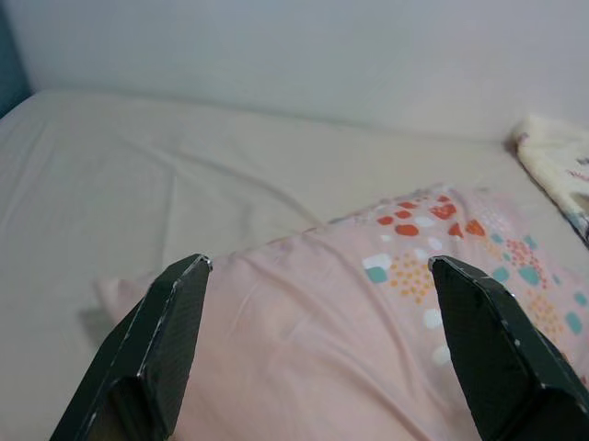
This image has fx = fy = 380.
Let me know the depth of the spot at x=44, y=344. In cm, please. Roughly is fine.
That's 43 centimeters.
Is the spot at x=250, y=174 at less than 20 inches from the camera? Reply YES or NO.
NO
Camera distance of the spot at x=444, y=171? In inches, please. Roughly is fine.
About 34 inches from the camera.
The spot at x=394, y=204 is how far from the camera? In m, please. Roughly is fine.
0.51 meters, roughly.
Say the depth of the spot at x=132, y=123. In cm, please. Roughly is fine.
Somewhere near 79 centimeters.
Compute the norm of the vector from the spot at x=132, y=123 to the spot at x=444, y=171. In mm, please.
The distance is about 704 millimeters.
